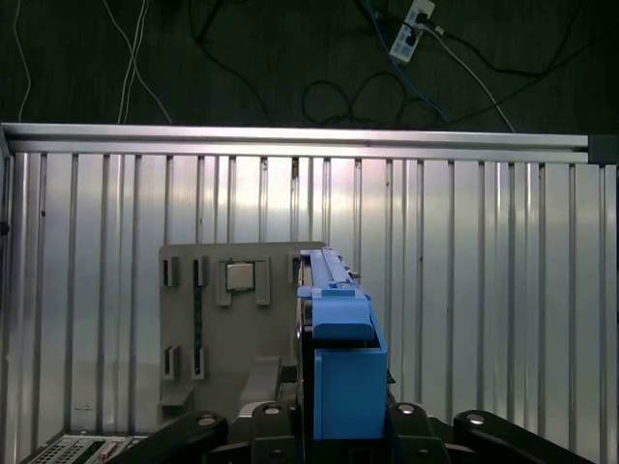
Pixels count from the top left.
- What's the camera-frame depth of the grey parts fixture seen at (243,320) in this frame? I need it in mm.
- 475 mm
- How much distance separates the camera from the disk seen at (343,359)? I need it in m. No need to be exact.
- 0.11 m
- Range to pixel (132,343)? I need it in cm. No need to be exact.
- 48 cm
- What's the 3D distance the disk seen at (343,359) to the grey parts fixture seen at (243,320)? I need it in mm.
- 381 mm
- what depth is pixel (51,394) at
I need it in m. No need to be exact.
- 0.48 m
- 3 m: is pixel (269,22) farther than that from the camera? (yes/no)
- no
